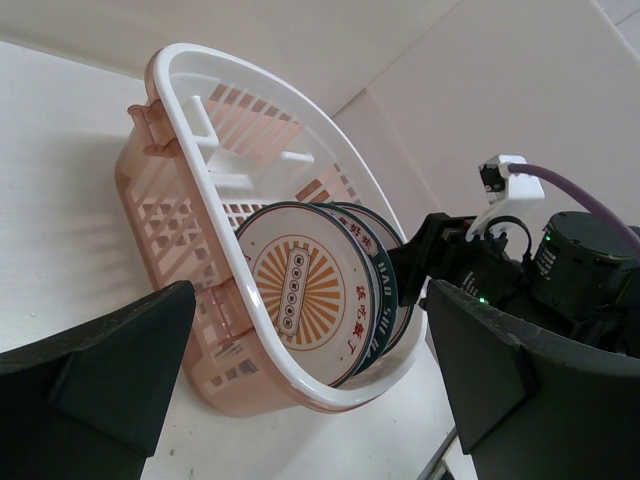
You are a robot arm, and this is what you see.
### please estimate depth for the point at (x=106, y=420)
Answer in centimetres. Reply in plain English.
In camera coordinates, the point at (x=106, y=420) has a depth of 9.2 cm.

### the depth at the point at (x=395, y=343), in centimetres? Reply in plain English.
Looking through the camera, the point at (x=395, y=343) is about 43.2 cm away.

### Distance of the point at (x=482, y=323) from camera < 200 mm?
yep

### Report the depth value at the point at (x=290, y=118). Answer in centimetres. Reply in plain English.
The point at (x=290, y=118) appears at a camera distance of 55.9 cm.

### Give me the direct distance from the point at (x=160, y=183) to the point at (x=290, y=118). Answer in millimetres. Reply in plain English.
The distance of the point at (x=160, y=183) from the point at (x=290, y=118) is about 249 mm.

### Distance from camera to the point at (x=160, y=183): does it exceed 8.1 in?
yep

